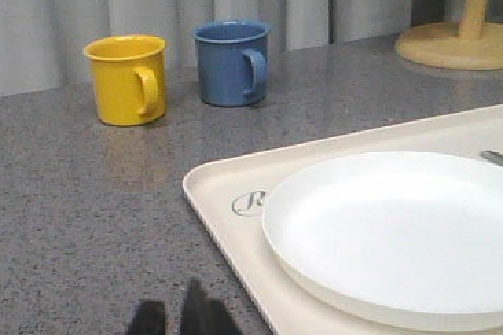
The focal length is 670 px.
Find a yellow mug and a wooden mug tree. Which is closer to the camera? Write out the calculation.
Yellow mug: at (124, 61), depth ≈ 59.9 cm
Wooden mug tree: at (473, 43), depth ≈ 74.0 cm
Comparison: 59.9 < 74.0
Answer: yellow mug
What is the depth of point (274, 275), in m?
0.40
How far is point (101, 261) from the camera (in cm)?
43.0
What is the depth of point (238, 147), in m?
0.57
